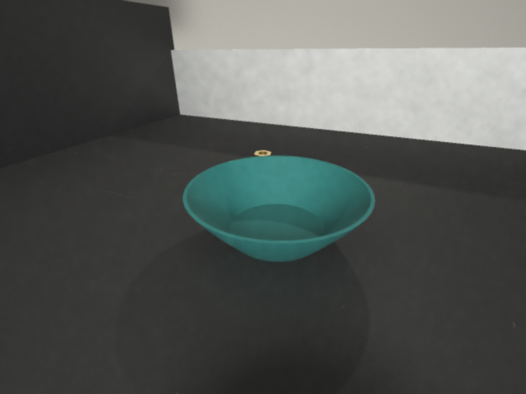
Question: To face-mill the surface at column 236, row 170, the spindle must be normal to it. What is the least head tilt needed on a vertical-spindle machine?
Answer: 55°

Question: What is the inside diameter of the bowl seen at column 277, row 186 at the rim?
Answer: 0.209 metres

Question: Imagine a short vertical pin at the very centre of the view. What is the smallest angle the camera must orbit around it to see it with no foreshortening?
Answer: 28°

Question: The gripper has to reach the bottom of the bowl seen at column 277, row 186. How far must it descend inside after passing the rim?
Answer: 0.057 metres

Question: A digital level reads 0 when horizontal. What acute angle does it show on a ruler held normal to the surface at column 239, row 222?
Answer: 90°

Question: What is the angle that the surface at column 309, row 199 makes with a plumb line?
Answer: 40°

